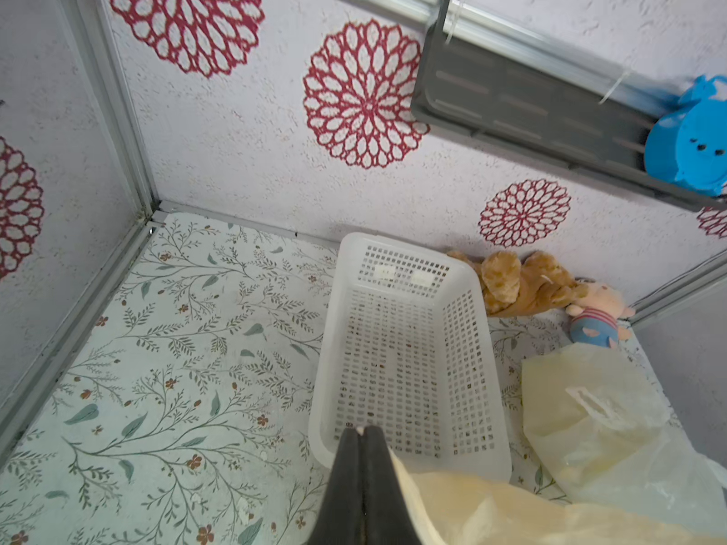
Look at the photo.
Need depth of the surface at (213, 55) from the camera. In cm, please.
~41.4 cm

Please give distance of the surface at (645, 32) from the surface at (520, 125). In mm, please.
~192 mm

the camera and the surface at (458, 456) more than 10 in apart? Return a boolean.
true

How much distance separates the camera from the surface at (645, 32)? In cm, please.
~36.7 cm

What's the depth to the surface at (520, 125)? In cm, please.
~36.5 cm

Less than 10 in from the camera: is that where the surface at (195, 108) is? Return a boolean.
false

